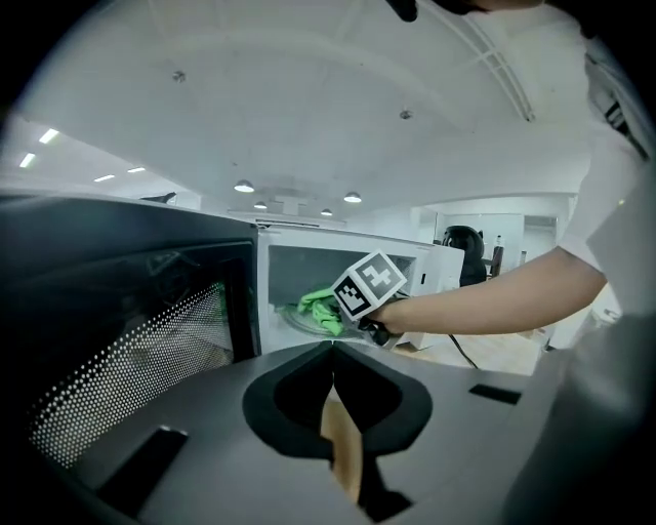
Q: How far is the cloth from me, looking through this camera, in meters?
A: 0.34
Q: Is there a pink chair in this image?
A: Nope.
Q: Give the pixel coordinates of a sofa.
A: No sofa in this image.
